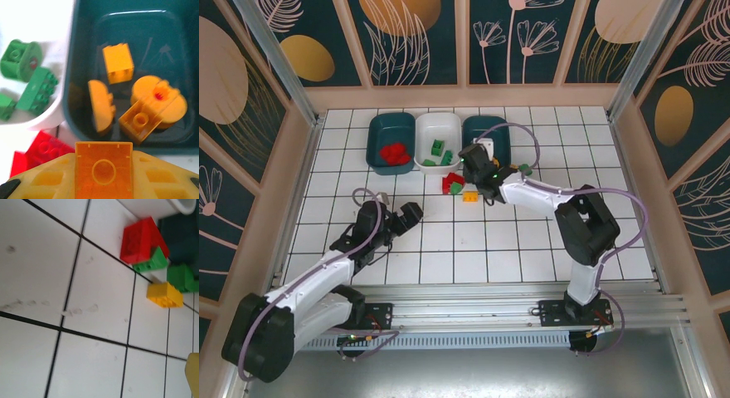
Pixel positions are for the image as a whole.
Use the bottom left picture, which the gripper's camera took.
The real-world width of the yellow brick located at (165, 294) is close to 2.2 inches.
The distance between the lens and the yellow brick located at (165, 294) is 10.1 inches.
The distance from the green brick located at (152, 261) to the yellow brick located at (165, 294) is 2.0 inches.
Measured from the camera, the green brick located at (152, 261) is 9.4 inches away.
